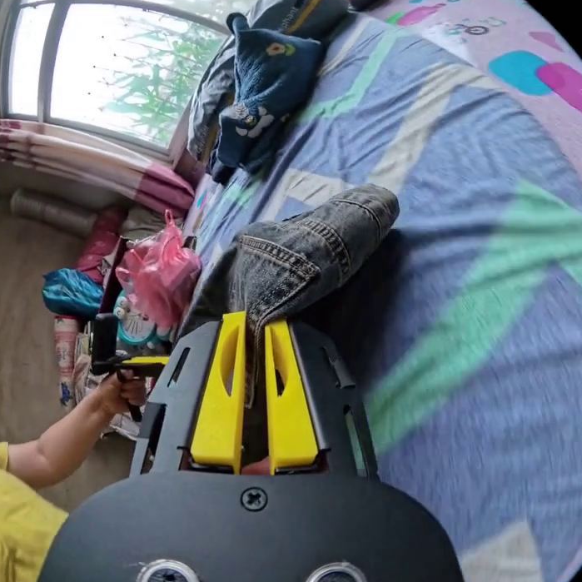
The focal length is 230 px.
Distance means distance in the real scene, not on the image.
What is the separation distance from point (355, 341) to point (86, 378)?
1.140m

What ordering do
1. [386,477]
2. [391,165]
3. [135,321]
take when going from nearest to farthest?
[386,477] → [391,165] → [135,321]

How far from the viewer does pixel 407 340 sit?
177mm

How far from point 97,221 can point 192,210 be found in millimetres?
982

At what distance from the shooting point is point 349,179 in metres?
0.285

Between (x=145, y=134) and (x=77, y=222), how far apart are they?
96.2 centimetres

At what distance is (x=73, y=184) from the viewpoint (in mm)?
1251

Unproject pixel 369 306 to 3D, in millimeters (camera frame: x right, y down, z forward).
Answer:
(73, 14, 215)

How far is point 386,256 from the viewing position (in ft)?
0.706

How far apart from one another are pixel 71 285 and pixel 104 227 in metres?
0.591

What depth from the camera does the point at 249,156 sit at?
1.735ft

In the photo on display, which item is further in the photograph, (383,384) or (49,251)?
(49,251)

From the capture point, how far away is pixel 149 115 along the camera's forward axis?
1.249 m

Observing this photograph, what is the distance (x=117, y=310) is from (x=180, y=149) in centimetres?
121.7

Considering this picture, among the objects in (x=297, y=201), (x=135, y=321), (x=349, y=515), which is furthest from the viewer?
(x=135, y=321)

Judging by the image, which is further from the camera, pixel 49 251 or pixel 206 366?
pixel 49 251

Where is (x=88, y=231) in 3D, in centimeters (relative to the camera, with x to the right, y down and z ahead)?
(-170.9, -57.2, 151.1)

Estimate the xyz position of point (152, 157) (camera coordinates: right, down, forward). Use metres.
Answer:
(-0.973, -1.027, 1.400)

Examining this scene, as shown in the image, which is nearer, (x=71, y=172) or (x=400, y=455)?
(x=400, y=455)

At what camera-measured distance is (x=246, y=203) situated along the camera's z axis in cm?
54.3

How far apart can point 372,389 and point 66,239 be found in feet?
8.150

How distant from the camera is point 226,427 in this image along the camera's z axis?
61 mm

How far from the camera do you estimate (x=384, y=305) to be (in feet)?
0.668
